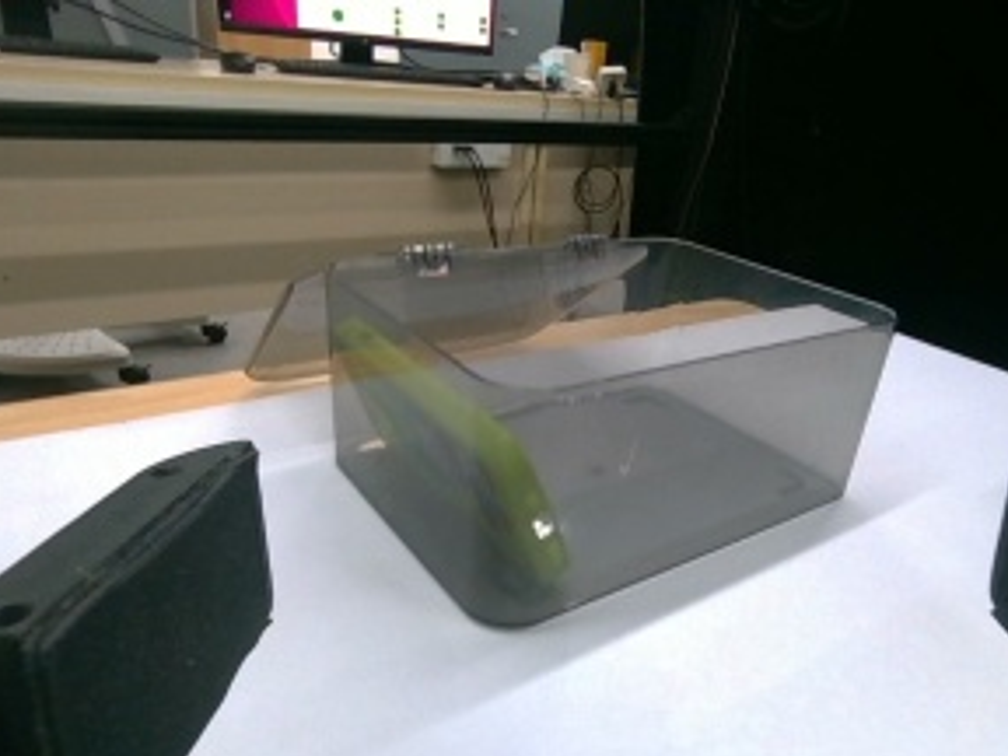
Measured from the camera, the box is 25.6 cm away.
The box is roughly 25.2 cm across.
